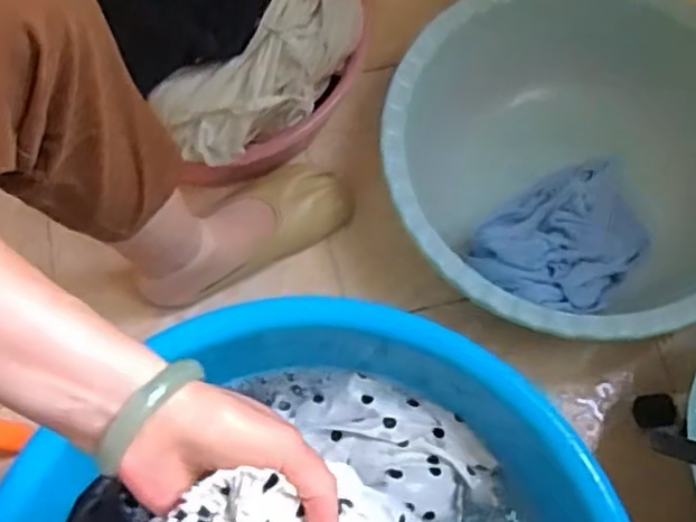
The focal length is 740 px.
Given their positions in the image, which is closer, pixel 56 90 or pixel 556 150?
pixel 56 90

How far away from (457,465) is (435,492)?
3.0cm

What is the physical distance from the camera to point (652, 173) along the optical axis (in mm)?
792

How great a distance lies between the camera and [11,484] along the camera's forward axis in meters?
0.58

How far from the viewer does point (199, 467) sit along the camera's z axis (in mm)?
349

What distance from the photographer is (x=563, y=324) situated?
0.64 meters

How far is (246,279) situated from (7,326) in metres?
0.45

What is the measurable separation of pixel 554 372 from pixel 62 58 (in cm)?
55.1

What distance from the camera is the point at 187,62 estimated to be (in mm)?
660

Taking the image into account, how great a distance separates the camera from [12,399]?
336 millimetres

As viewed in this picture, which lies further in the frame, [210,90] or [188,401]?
[210,90]

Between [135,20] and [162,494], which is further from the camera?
[135,20]

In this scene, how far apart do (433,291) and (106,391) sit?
1.530 ft

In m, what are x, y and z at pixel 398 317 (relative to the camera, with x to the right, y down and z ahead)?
(0.041, 0.045, 0.593)

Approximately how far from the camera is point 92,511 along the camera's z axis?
1.973ft

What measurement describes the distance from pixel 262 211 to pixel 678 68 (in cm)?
44.2

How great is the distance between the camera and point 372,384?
65.5cm

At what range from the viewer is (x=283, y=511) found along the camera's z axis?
1.202ft

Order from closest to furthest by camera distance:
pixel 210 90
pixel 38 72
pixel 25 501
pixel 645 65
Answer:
1. pixel 38 72
2. pixel 25 501
3. pixel 210 90
4. pixel 645 65

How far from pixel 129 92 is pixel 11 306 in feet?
0.69

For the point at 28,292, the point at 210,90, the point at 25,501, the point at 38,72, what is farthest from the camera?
the point at 210,90

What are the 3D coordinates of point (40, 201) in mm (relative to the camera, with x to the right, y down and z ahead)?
(-204, -40, 493)

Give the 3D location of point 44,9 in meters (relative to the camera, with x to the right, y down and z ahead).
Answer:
(-0.148, -0.122, 0.361)
